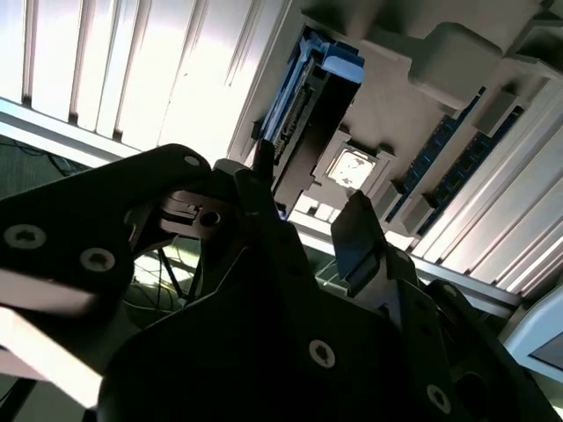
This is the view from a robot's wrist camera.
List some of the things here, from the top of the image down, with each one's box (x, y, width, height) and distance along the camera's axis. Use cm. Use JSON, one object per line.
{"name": "gray plastic block", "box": [473, 91, 46, 46], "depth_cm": 28.2}
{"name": "gray plastic block", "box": [373, 181, 29, 39], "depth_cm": 32.1}
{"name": "gray plastic block", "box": [401, 195, 34, 40], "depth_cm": 33.4}

